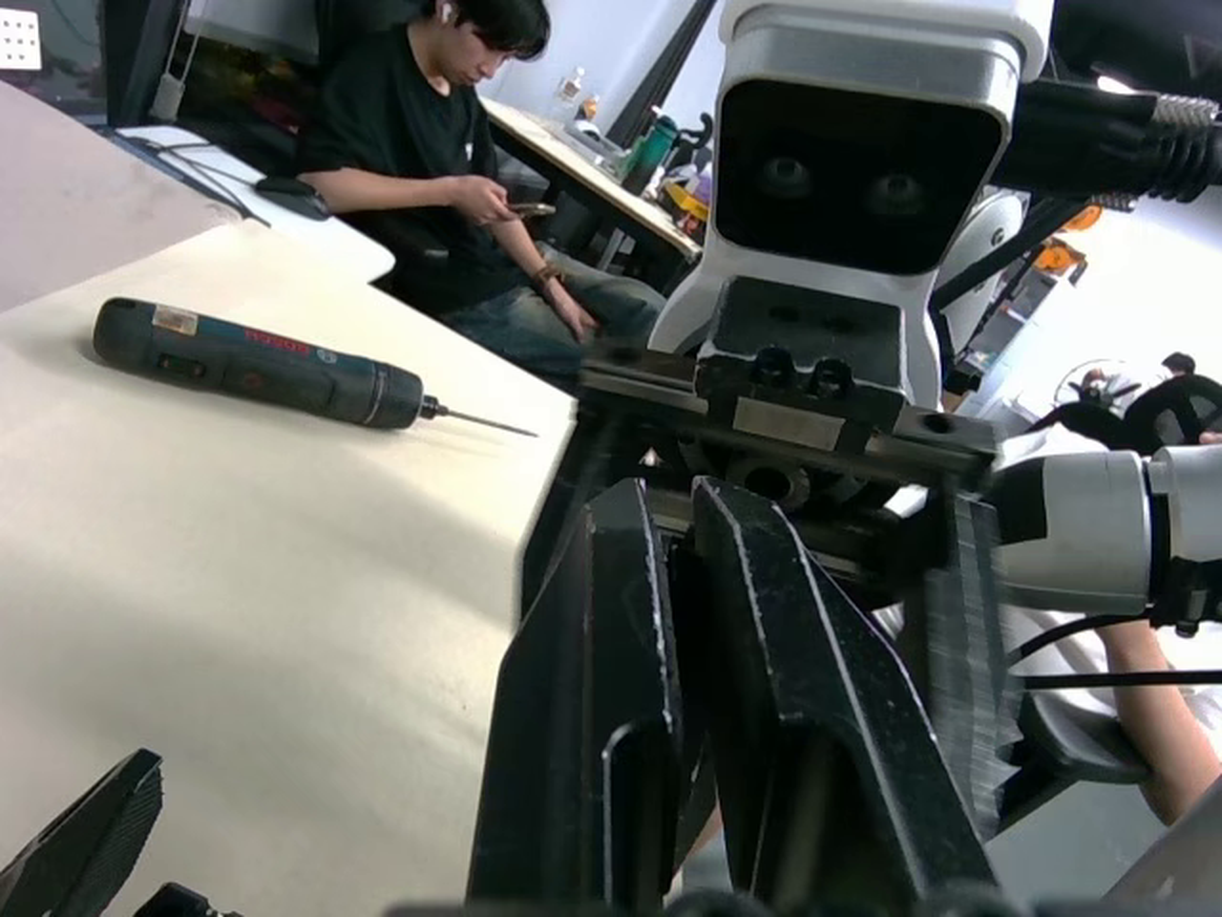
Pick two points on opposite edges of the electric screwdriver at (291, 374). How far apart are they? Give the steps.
Actual span ~ 27.7 cm
Edge pixels: (97, 326), (534, 435)
Span in the image = sqrt((534 - 97)**2 + (435 - 326)**2) = 450 px
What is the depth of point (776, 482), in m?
0.143
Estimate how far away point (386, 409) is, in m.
0.437
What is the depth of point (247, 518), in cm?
34.4
